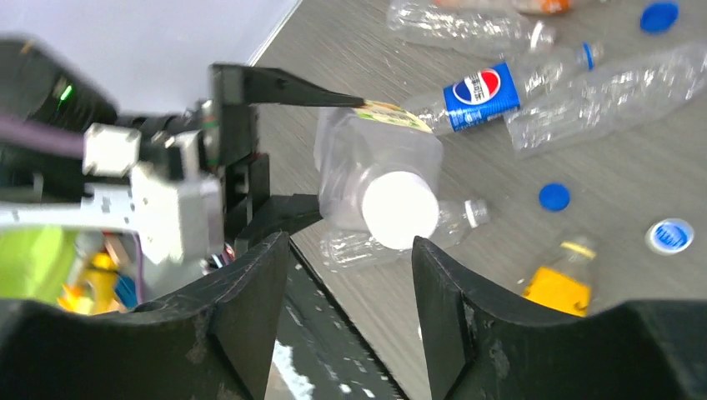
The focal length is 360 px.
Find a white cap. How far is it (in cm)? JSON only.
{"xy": [398, 206], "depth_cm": 19.1}
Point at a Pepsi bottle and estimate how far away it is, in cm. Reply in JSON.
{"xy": [497, 89], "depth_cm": 40.3}
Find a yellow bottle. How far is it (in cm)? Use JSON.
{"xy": [558, 289], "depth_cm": 33.7}
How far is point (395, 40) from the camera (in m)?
0.538
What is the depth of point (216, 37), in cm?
68.1
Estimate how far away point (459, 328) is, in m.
0.077
